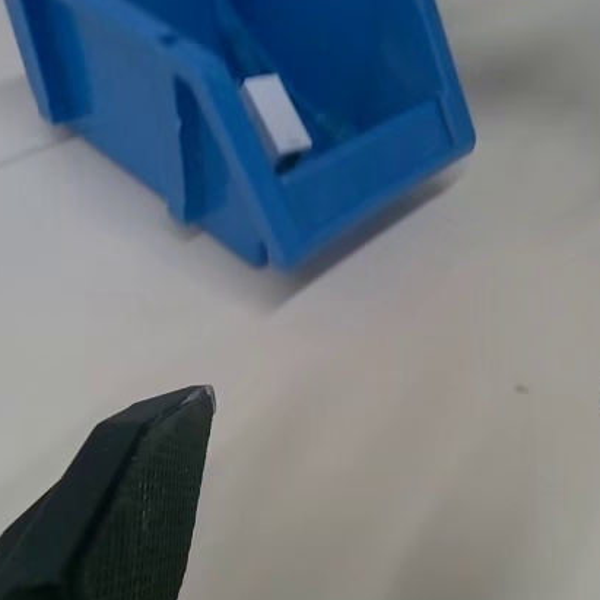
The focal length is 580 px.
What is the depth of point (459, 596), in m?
0.156
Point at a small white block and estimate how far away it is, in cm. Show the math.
Location: (285, 136)
Endpoints: (258, 77), (292, 154)
Apparent span = sqrt((292 - 258)^2 + (154 - 77)^2) = 84 px
Actual span ≈ 3.8 cm
Depth = focal length * actual span / apparent span = 580 * 3.8 / 84 = 26.2 cm
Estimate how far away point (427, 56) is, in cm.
23.8
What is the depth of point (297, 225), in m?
0.193
